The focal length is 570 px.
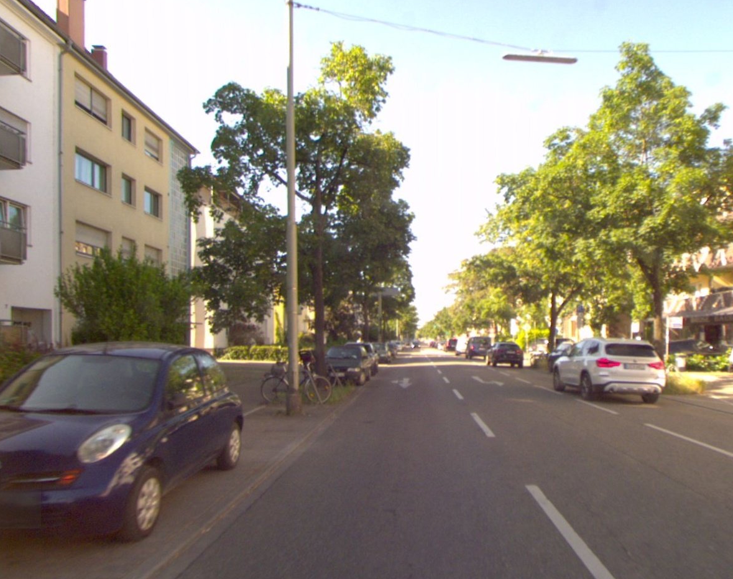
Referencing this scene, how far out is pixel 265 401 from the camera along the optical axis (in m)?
14.0

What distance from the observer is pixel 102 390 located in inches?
242

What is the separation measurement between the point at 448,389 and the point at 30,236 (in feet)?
48.7

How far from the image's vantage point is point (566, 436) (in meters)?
9.14

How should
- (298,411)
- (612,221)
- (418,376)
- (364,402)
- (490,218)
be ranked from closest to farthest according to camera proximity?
(298,411) < (364,402) < (612,221) < (418,376) < (490,218)

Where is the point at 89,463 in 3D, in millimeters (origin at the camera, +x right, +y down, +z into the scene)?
(-2029, 1310, 4340)

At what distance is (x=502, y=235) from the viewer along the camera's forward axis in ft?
106

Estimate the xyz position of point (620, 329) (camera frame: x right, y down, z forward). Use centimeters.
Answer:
(2392, 380, 5057)

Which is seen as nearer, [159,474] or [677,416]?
[159,474]

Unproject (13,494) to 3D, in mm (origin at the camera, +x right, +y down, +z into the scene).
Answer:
(-2333, 1387, 3940)

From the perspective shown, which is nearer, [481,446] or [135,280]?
[481,446]

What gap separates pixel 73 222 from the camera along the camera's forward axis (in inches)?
888

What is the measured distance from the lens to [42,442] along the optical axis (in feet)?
14.8

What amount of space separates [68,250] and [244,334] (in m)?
20.0

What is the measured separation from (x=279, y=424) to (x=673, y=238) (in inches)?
507

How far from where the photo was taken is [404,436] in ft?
31.3

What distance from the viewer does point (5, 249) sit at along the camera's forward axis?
17275mm

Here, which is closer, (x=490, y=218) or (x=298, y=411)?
(x=298, y=411)

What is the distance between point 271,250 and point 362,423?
17.2 ft

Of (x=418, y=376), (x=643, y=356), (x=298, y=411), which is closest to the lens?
(x=298, y=411)

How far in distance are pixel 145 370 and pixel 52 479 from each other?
1.53 meters

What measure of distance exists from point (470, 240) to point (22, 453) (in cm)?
3150

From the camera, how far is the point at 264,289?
1548 centimetres
